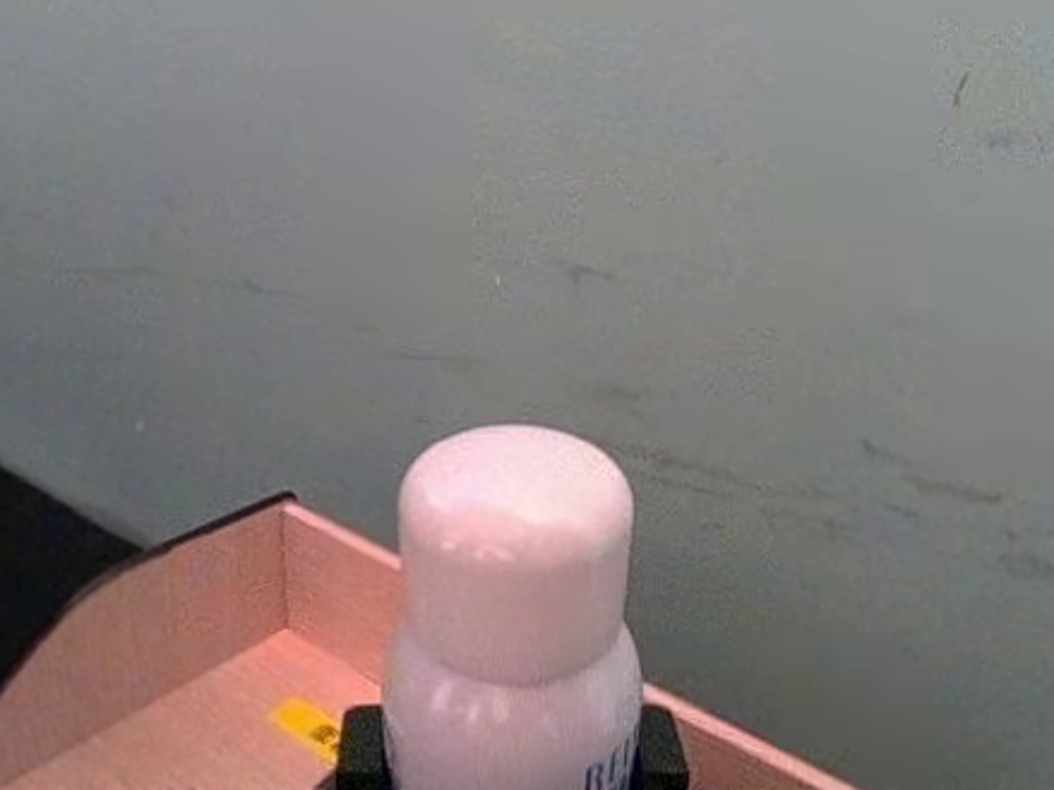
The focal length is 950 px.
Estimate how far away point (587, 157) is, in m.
0.309
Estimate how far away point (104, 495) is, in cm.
58.4
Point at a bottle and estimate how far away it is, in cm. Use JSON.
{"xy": [510, 699], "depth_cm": 13.1}
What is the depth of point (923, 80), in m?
0.243
